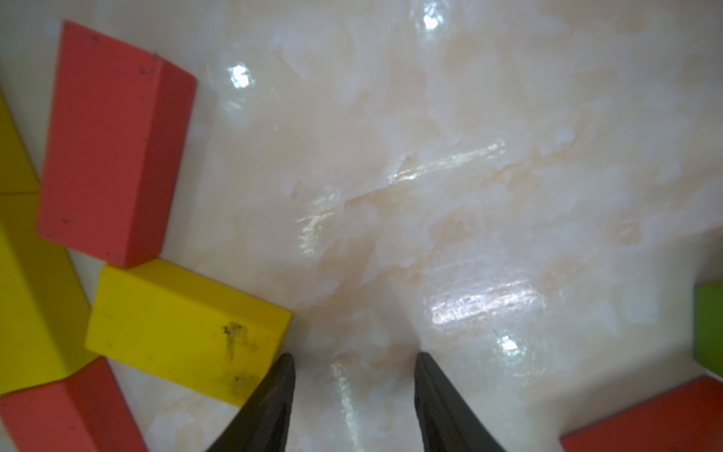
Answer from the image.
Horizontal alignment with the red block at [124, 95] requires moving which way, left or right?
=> That's left.
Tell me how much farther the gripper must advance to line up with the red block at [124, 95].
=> 0.7 inches more.
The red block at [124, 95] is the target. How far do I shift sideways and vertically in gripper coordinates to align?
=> Move the gripper 2.7 inches to the left and 3.4 inches up.
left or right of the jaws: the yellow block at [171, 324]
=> Easy: left.
